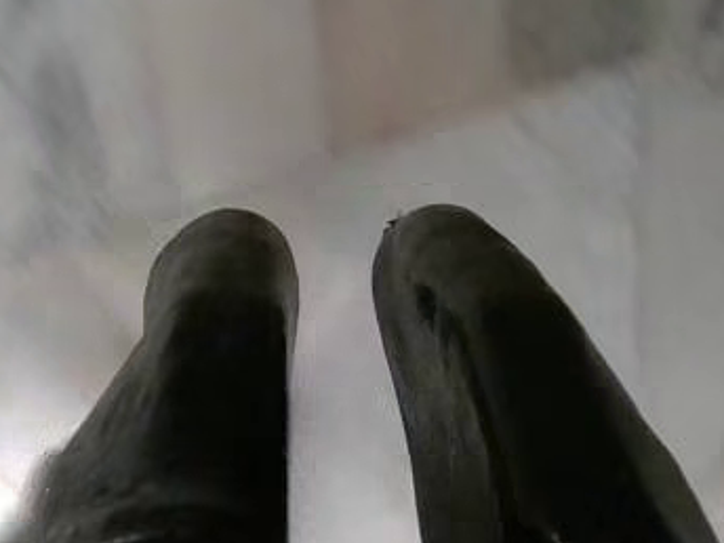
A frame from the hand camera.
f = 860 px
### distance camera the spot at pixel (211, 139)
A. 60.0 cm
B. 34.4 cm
A

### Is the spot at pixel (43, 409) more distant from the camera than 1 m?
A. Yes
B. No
B

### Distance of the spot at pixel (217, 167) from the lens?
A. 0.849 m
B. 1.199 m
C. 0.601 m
C

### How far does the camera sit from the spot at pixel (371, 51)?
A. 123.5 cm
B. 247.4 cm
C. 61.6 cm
C

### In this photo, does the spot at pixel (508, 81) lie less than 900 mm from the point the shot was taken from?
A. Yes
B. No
A

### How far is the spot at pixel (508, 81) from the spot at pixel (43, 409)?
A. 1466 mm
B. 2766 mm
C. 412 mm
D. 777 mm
C

